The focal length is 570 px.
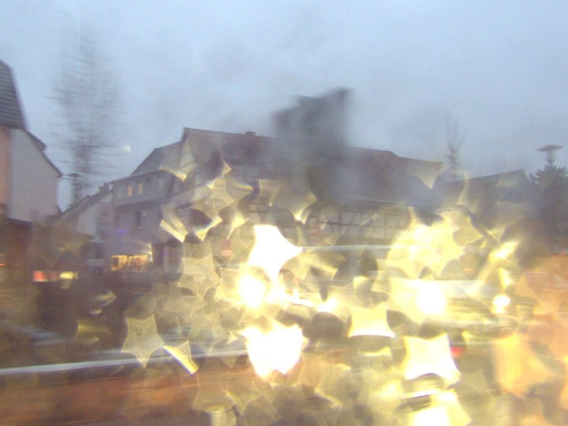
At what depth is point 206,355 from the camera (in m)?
6.10

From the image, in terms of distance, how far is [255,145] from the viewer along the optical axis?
4095 cm

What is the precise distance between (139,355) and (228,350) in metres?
1.19

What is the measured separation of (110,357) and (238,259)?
25.0 m

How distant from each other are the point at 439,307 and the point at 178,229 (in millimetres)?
31360

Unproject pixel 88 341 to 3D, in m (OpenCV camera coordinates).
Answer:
(-2.29, 1.45, 6.37)

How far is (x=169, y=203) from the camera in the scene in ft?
137

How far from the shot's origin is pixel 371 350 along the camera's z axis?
10715mm

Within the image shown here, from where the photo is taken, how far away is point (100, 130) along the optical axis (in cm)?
1083

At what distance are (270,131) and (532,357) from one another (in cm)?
575

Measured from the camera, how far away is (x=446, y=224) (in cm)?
2049

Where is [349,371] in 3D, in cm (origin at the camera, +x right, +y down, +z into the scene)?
(92, 221, 837)

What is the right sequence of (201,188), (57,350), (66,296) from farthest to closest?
1. (201,188)
2. (66,296)
3. (57,350)

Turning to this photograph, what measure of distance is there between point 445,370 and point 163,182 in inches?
1488

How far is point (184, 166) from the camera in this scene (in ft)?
129

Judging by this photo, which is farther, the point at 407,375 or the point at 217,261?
the point at 217,261

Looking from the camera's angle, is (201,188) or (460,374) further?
(201,188)

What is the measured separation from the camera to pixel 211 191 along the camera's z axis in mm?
35029

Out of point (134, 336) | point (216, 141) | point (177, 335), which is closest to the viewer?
point (134, 336)

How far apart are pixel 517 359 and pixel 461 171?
1111cm

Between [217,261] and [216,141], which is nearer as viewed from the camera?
[217,261]

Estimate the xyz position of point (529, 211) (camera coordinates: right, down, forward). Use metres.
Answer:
(19.00, 0.02, 49.00)

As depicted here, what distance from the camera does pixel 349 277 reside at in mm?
12060
